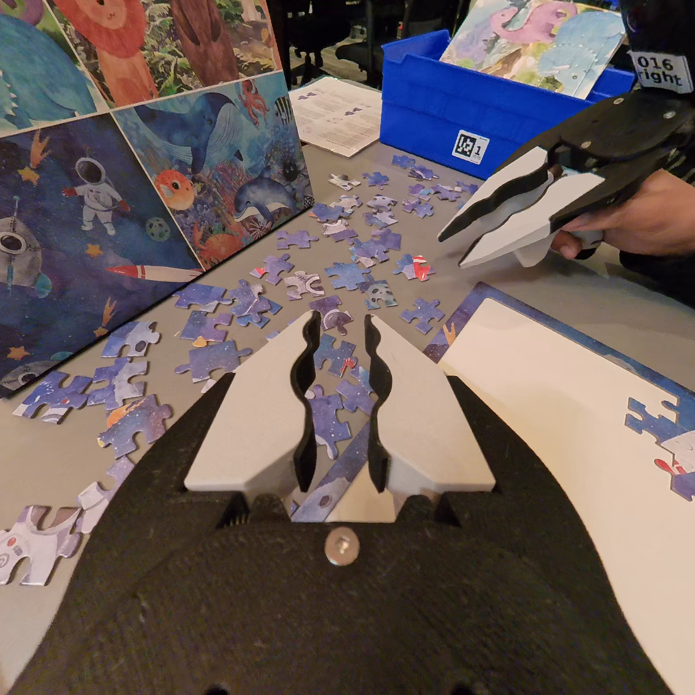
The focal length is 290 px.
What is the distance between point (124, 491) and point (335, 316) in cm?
18.8

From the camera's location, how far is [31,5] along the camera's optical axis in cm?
14.3

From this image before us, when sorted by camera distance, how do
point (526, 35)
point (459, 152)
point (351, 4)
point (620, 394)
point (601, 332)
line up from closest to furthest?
point (620, 394)
point (601, 332)
point (459, 152)
point (526, 35)
point (351, 4)

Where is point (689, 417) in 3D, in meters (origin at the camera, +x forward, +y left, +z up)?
(0.212, -0.248, -0.051)

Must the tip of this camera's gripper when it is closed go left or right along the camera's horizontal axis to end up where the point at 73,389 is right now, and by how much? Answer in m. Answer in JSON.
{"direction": "left", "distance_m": 0.172}

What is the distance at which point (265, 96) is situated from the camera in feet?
0.809

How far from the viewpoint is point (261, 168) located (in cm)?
26.3

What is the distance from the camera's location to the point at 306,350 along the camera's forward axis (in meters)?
0.107

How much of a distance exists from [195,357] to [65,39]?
0.598 ft

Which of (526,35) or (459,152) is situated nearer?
(459,152)

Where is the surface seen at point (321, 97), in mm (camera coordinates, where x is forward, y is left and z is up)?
(529, 46, 454)

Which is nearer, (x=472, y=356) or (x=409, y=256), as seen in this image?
(x=472, y=356)

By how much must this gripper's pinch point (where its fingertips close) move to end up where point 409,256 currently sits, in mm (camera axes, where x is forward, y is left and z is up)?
(139, -63, 77)

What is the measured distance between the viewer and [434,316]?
0.247m

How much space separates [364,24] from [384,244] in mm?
2653

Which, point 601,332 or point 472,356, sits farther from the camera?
point 601,332

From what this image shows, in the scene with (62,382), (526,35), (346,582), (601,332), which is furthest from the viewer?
(526,35)

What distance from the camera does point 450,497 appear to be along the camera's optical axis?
0.062 metres

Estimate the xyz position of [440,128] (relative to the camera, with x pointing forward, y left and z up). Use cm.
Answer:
(38.4, -12.3, 28.8)

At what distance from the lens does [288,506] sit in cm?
15.7

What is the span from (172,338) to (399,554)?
0.216 meters

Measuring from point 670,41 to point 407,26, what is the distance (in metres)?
2.051

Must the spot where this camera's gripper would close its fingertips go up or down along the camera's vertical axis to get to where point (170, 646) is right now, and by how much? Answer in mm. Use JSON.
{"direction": "down", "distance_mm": 55}

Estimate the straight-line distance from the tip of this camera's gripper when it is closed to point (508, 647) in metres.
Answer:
0.128

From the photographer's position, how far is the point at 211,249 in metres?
0.248

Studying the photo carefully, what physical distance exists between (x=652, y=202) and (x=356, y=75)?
10.314ft

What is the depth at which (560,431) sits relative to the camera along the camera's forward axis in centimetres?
19.7
